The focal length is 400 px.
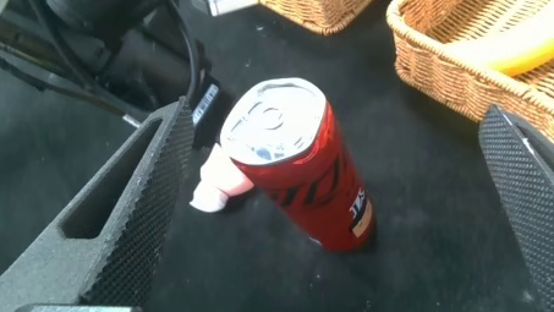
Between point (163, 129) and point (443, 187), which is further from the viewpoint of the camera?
point (443, 187)

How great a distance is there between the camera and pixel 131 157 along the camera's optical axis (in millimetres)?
103

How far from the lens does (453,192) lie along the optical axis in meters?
0.295

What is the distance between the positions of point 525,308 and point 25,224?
0.467m

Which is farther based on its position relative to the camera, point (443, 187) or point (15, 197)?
point (15, 197)

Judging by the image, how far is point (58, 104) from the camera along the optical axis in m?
0.528

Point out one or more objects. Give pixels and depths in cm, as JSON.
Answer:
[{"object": "upright red can", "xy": [300, 178], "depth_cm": 20.4}]

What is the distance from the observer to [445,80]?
30.4cm

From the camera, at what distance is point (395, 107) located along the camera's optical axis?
0.350m

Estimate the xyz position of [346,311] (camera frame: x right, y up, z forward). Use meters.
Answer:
(0.050, -0.110, 0.284)

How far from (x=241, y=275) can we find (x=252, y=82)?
0.661 feet

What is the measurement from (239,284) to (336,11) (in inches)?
11.02

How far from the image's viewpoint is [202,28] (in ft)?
1.655

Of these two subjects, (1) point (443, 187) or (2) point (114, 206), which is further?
(1) point (443, 187)

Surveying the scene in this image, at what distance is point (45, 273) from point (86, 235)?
12 millimetres

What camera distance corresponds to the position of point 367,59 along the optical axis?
0.387m

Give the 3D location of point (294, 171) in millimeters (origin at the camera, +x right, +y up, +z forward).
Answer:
(9, -8, 200)

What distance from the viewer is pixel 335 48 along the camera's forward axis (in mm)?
409
